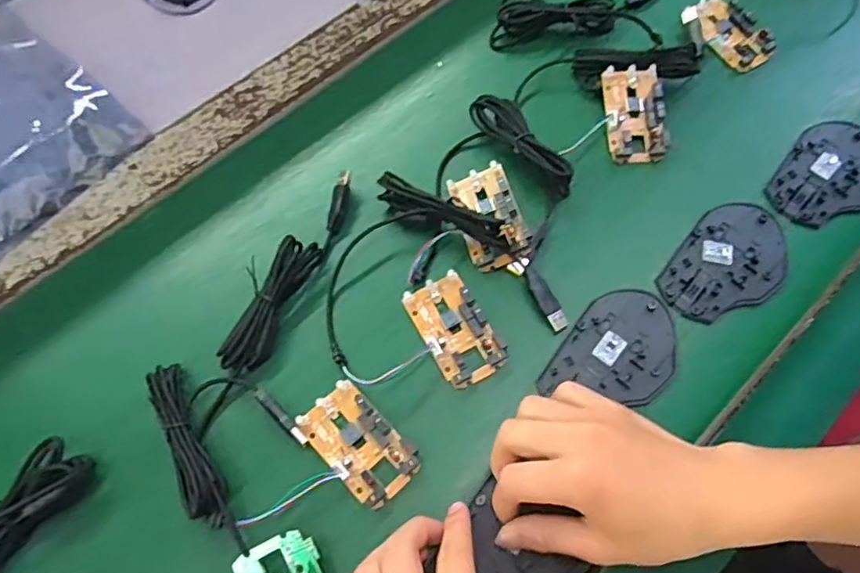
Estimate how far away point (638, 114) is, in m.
0.454
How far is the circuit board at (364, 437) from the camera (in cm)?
37.9
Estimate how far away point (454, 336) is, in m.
0.395
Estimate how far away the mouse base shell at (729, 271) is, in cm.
42.6
